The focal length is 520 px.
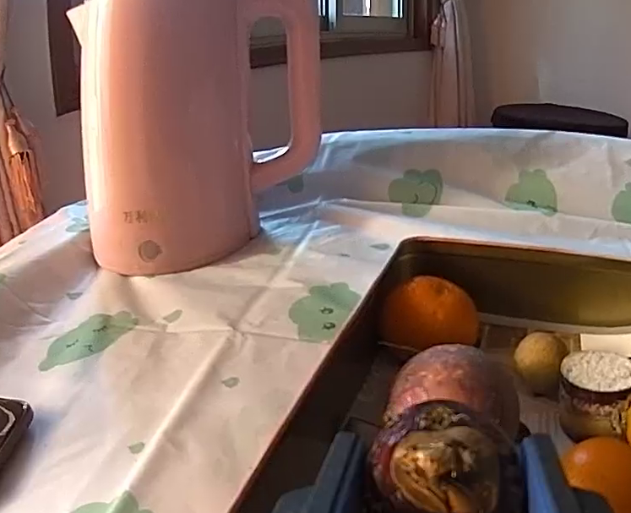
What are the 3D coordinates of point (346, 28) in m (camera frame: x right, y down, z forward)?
(0.080, -0.880, 1.863)

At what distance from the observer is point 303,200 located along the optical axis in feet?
1.47

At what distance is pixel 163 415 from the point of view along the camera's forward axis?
0.737 ft

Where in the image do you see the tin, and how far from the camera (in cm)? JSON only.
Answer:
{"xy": [546, 259], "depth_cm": 24.3}

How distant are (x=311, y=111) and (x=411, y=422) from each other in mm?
317

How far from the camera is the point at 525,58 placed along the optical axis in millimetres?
2334

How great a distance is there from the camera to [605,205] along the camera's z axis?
382mm

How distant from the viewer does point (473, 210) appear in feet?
1.28

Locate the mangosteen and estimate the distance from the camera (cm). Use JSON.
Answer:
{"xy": [444, 488], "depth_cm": 9.3}

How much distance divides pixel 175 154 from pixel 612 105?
8.071ft

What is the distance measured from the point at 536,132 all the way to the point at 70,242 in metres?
0.42

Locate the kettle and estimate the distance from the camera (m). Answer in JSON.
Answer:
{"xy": [178, 120], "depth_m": 0.344}

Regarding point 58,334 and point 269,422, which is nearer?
point 269,422

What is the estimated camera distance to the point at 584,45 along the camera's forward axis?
213.7cm

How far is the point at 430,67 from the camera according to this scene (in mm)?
2298

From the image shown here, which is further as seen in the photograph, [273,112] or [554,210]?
[273,112]

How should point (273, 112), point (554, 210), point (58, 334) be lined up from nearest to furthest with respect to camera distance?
point (58, 334) → point (554, 210) → point (273, 112)

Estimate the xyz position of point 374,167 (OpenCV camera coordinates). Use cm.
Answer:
(4.9, -7.6, 43.7)

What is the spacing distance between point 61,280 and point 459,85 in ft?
7.31

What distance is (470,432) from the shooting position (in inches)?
4.03
